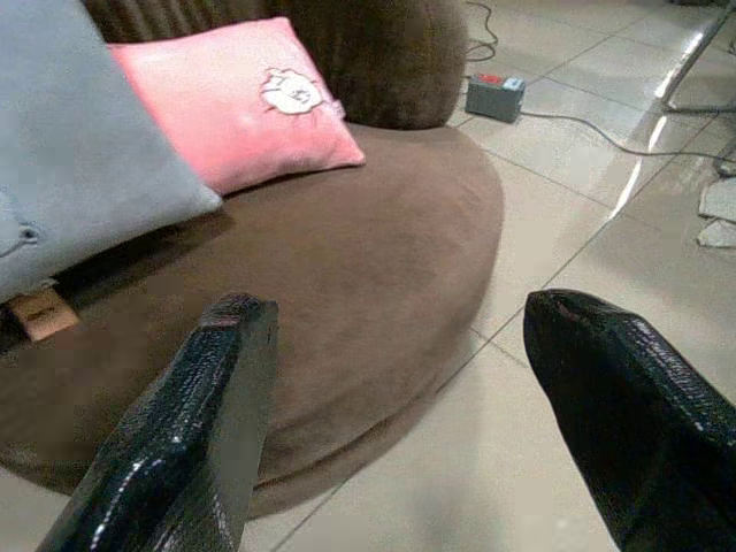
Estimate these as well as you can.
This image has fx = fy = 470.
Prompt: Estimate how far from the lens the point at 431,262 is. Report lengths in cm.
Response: 54.8 cm.

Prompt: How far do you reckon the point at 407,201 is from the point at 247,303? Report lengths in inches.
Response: 20.6 in.

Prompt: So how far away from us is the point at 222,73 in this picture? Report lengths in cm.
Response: 56.8 cm.

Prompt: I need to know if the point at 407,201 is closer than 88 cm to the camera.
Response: Yes.

